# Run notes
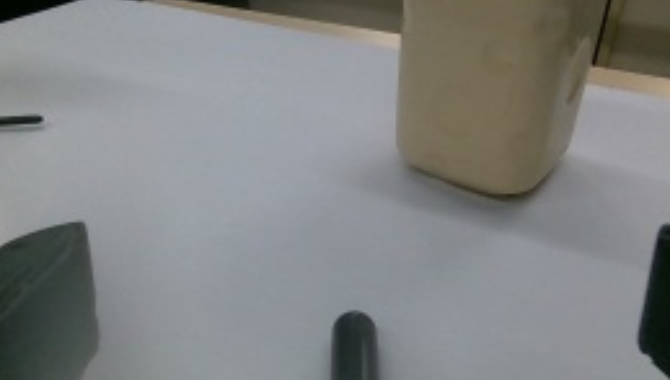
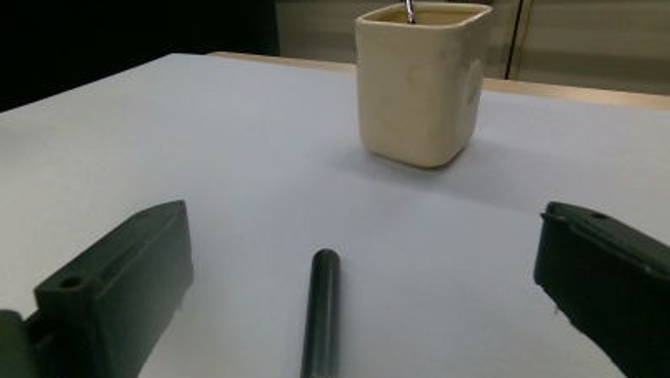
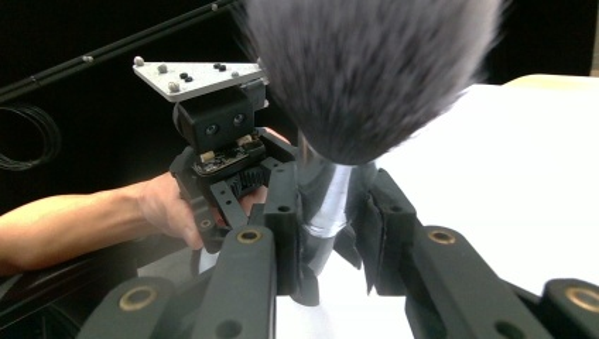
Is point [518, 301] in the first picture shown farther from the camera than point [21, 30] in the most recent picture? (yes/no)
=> no
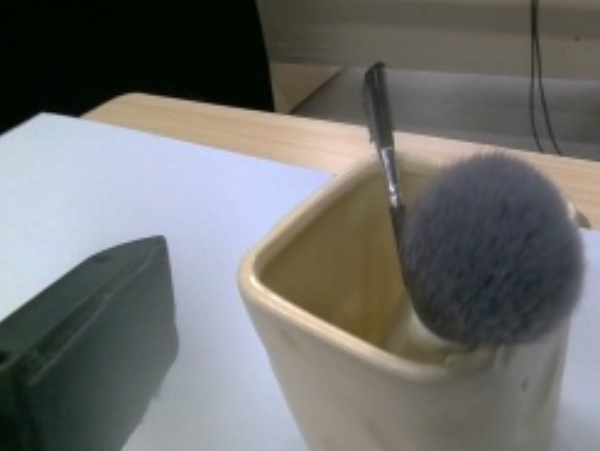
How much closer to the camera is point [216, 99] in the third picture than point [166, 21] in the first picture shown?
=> 38.0 cm
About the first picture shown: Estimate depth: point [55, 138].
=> 36.2 cm
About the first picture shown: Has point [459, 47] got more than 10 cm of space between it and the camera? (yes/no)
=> yes
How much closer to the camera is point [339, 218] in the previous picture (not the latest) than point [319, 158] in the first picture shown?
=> 24.4 cm
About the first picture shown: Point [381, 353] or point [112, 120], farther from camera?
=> point [112, 120]
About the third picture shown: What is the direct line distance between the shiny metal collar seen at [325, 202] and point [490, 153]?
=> 32.5 cm
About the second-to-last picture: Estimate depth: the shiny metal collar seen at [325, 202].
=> 8.5 cm
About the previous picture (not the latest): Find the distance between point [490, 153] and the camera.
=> 33.7 cm
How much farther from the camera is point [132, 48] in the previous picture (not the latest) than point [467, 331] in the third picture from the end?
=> 65.6 cm
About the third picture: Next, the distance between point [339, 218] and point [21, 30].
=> 99.8 cm
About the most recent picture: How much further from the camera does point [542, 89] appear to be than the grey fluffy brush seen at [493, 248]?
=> 124.1 cm
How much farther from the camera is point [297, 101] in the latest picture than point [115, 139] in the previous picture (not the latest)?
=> 108.3 cm
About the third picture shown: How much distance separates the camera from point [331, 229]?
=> 9.7 cm
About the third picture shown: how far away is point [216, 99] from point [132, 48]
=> 79.1 cm
